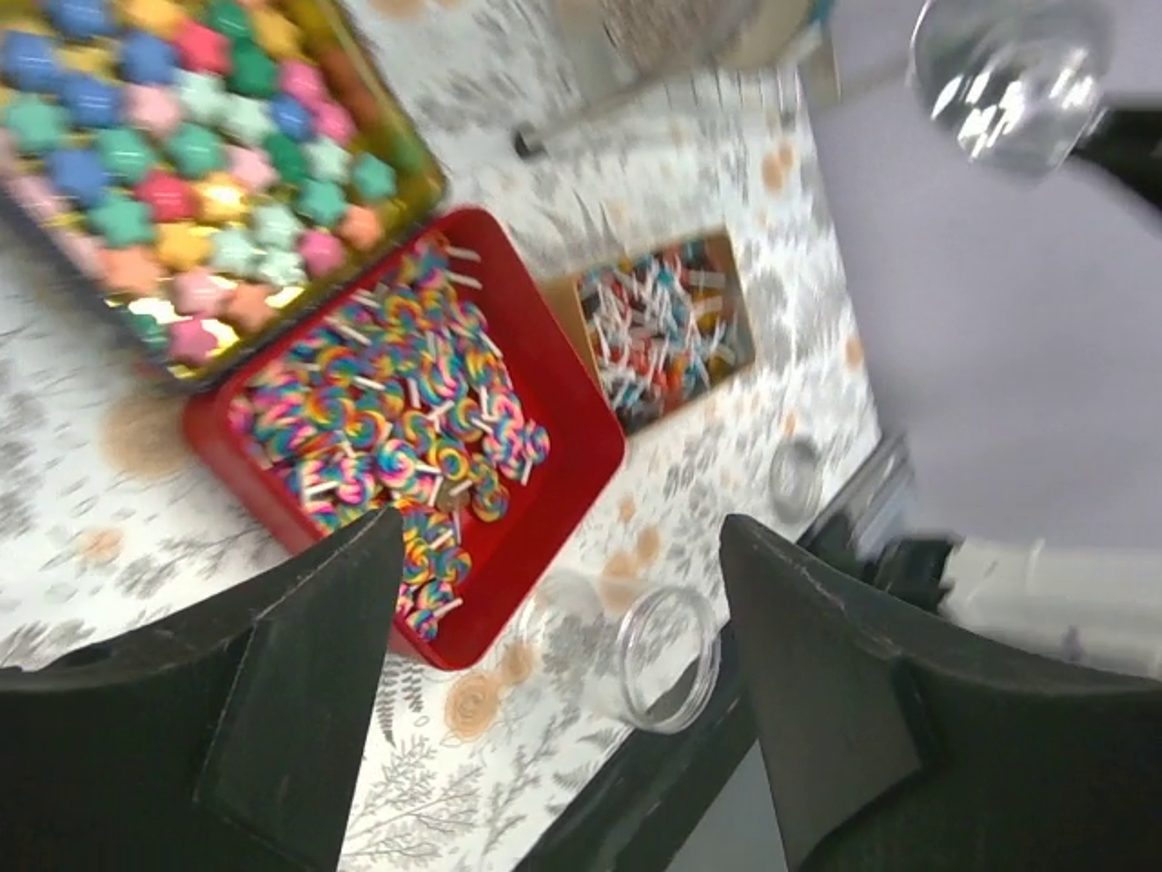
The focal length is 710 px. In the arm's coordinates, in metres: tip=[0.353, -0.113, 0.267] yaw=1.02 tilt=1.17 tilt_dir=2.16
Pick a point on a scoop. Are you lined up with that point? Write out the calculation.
Scoop: at (1006, 71)
Spot straight below the gripper: (183, 521)
Error right in the image: about 0.197 m
Error up in the image: about 0.177 m
Image right, in the arm's axes = (cos(yaw), sin(yaw)) = (cos(1.02), sin(1.02)) = (0.523, 0.852)
Image up, in the arm's axes = (-sin(yaw), cos(yaw)) = (-0.852, 0.523)
Move = error right * image right + error up * image up = 0.197 * (0.523, 0.852) + 0.177 * (-0.852, 0.523) = (-0.048, 0.260) m
Target = tip + move = (0.353, -0.113) + (-0.048, 0.260) = (0.305, 0.147) m
Distance to move = sqrt((-0.048)^2 + 0.260^2) = 0.264 m
Lined up (within 0.02 m)? 0.264 >= 0.02, so no
